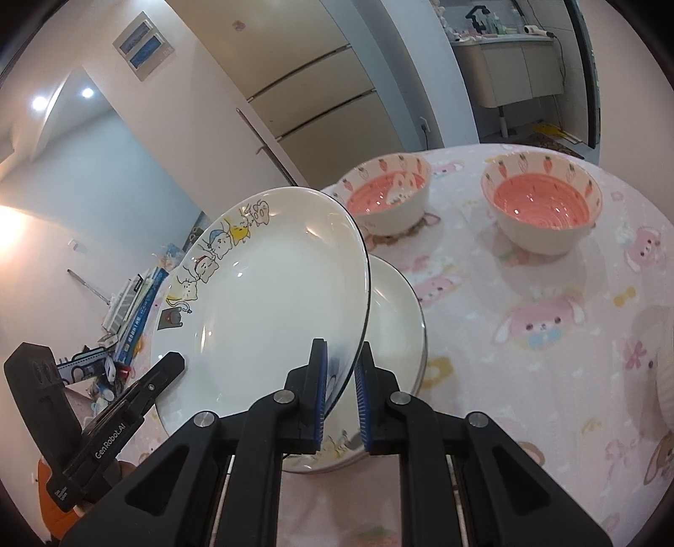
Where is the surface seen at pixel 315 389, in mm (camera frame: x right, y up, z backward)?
(-7, -39, -87)

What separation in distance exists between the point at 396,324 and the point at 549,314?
0.434 ft

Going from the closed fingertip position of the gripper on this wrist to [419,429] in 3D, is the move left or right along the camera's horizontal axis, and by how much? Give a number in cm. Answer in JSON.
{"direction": "right", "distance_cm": 2.3}

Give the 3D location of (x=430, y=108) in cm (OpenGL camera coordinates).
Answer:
(48.8, 89.0, -104.9)

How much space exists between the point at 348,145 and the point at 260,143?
0.621m

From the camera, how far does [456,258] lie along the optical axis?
233mm

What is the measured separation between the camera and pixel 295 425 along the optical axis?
7.1cm

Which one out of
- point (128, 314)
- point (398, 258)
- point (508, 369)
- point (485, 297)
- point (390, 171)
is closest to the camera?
point (508, 369)

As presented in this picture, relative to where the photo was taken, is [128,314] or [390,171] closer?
[390,171]

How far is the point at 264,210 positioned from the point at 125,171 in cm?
337.8

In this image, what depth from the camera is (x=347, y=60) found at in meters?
0.797

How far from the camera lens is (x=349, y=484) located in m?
0.152

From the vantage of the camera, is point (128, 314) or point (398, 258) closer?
point (398, 258)

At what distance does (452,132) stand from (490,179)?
1.266 metres

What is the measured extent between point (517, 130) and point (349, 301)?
223.3cm

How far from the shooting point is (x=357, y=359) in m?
0.107

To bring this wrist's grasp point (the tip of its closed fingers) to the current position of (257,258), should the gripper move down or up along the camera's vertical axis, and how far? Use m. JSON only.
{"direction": "up", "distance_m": 0.055}

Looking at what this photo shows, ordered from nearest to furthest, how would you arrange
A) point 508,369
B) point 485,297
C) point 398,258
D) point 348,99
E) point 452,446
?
point 452,446 < point 508,369 < point 485,297 < point 398,258 < point 348,99

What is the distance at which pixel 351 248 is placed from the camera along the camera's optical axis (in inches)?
5.70

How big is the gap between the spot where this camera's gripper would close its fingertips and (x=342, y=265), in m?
0.053

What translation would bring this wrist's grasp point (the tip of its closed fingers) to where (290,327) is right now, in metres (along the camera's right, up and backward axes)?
(-0.029, 0.007, -0.032)

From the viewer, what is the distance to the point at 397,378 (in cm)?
15.0

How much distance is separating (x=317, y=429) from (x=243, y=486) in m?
0.032

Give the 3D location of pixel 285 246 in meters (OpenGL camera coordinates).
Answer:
(-0.038, 0.027, -0.193)

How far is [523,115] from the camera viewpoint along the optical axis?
1310 millimetres

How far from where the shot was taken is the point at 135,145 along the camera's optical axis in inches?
88.75
